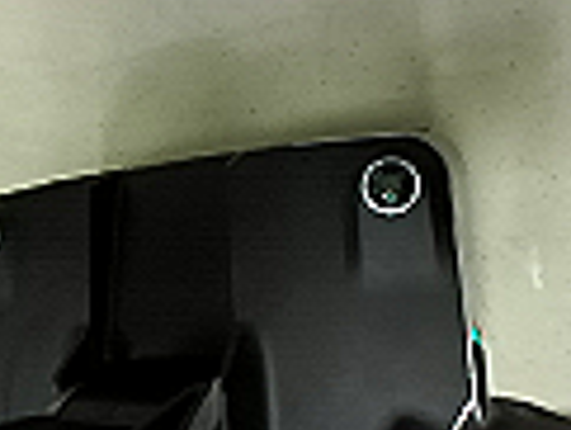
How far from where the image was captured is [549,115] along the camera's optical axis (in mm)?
610

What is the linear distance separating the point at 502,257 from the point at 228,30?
59.3 centimetres

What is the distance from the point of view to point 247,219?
1.475 feet

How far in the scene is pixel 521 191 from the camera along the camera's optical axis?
2.036ft

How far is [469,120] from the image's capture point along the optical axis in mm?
643

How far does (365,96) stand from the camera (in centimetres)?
69.3

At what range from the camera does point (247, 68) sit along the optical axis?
29.74 inches

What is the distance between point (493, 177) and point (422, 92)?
0.554 feet

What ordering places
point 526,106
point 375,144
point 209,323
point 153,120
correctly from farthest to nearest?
point 153,120
point 526,106
point 209,323
point 375,144

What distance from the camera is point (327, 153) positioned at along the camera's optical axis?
1.398 feet

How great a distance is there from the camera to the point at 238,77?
2.499ft

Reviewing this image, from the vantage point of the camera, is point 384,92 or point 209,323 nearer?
point 209,323

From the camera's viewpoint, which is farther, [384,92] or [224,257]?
[384,92]

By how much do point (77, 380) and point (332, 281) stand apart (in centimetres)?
32.6

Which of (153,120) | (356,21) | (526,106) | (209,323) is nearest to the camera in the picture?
(209,323)

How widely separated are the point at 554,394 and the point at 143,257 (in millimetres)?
606

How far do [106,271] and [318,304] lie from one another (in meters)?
0.28

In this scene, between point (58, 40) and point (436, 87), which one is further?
point (58, 40)

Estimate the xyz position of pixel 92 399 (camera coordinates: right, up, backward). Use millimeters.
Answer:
(-198, -189, -435)

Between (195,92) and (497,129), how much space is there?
0.52 m

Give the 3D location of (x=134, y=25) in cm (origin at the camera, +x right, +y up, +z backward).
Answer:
(-29.1, 36.6, -82.5)

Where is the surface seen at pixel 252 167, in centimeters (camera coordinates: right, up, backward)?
(-3.5, 5.0, -45.3)

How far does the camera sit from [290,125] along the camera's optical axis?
0.73m
